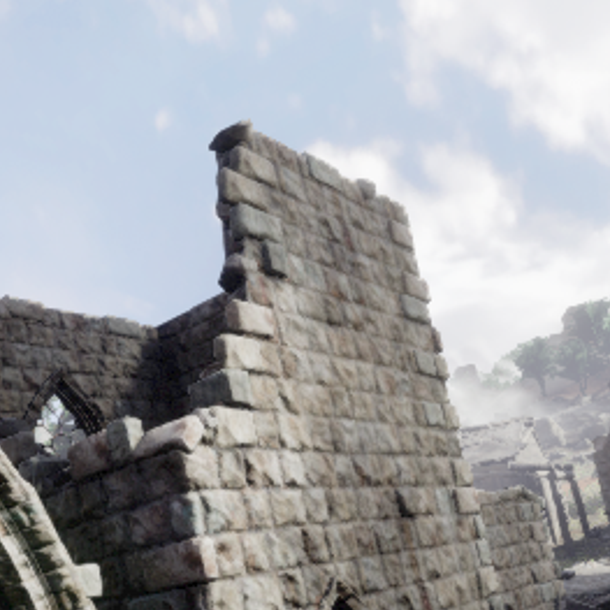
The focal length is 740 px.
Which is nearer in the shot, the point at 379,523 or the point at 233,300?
the point at 233,300

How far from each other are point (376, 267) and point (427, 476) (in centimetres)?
309

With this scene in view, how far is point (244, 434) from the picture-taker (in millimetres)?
7284

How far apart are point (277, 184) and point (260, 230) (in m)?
0.99

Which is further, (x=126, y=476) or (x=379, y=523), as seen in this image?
(x=379, y=523)

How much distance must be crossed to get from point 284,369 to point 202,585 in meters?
2.85

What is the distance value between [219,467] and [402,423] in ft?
12.7

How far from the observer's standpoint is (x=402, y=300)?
1140 centimetres

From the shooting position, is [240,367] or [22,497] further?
[240,367]

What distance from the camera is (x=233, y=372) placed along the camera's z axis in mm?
7437

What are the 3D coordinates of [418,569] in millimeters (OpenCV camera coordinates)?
(1429, 3359, 9098)

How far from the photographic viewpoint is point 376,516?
8.78 m

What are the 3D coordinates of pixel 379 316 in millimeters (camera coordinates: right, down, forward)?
(985, 242, 10689)

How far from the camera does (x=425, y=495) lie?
9.93 meters

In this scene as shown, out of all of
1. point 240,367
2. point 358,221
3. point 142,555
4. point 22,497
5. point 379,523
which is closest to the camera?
point 22,497

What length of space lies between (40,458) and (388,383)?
4.71 m

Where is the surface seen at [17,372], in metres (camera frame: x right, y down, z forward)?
(-4.83, 1.14, 12.04)

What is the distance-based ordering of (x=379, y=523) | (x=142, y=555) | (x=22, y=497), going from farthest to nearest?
(x=379, y=523), (x=142, y=555), (x=22, y=497)

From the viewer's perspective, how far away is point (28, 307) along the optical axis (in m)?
12.8

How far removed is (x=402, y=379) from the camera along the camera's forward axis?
10.6 metres

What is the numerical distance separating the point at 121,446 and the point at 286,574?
2.08m

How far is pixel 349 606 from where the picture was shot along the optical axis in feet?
25.0

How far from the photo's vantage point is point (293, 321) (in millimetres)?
8882
